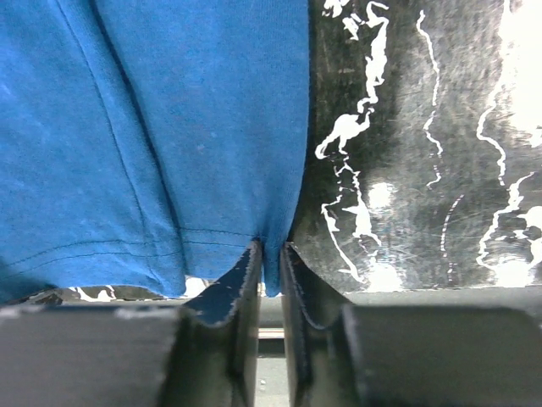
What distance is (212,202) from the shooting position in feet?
0.458

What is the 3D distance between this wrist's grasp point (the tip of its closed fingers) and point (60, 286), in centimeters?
11.2

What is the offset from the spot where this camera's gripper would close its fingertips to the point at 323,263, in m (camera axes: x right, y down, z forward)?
(0.024, 0.006, 0.002)

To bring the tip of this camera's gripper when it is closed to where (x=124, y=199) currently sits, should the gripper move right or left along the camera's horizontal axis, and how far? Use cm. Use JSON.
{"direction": "left", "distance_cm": 6.2}

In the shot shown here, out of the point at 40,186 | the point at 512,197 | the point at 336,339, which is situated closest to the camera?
the point at 336,339

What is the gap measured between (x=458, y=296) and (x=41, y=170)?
0.191 meters

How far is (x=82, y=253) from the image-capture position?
15.8cm

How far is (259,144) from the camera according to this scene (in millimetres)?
126

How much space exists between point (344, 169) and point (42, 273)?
0.507 feet

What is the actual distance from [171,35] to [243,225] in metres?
0.076

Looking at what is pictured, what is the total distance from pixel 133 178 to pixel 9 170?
5.8 cm

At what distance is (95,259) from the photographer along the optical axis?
158 mm

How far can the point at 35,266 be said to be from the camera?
0.162m

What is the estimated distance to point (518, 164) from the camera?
0.117m

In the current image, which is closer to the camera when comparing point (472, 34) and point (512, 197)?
point (472, 34)

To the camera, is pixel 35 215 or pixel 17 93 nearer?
pixel 17 93

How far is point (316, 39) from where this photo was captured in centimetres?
11.0

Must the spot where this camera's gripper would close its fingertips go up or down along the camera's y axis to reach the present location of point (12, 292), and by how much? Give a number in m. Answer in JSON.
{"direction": "down", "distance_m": 0.023}

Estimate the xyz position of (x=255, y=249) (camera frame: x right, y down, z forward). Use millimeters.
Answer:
(-8, 17, 135)

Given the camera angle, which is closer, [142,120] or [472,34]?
[472,34]

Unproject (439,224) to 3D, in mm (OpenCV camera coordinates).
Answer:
(67, 7, 133)

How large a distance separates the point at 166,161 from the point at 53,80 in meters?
0.050

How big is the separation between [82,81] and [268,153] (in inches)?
2.91

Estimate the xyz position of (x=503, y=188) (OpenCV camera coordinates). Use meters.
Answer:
(0.085, -0.007, 0.122)

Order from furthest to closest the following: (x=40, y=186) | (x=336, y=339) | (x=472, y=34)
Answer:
(x=40, y=186)
(x=472, y=34)
(x=336, y=339)

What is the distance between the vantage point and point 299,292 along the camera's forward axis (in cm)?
9.0

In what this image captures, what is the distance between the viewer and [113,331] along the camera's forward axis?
32mm
